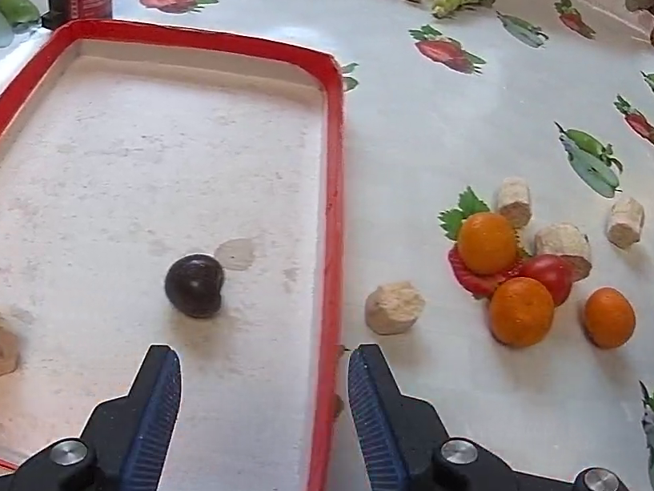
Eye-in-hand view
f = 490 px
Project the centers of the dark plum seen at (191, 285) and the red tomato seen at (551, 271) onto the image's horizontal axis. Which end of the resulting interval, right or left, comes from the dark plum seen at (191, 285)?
Left
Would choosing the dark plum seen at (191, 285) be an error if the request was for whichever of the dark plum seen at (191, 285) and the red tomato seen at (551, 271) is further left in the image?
No
